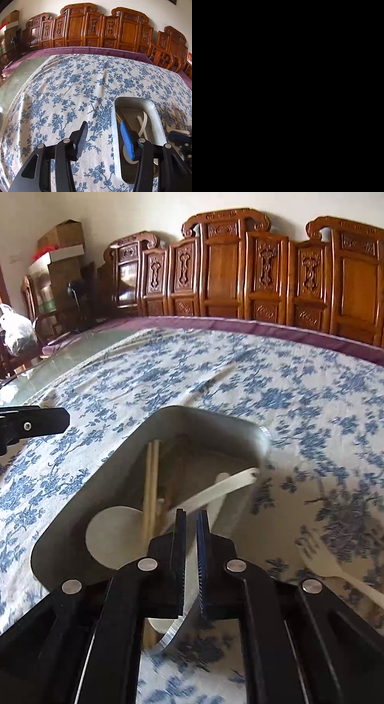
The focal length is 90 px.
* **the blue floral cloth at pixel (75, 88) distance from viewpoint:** 32.3 cm.
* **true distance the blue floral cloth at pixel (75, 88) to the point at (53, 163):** 25.0 cm.
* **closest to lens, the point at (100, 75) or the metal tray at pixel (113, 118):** The metal tray at pixel (113, 118).
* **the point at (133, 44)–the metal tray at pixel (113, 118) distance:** 118.3 cm.
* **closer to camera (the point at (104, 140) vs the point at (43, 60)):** The point at (104, 140).
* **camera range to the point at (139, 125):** 22.7 cm.
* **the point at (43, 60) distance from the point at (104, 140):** 61.1 cm.
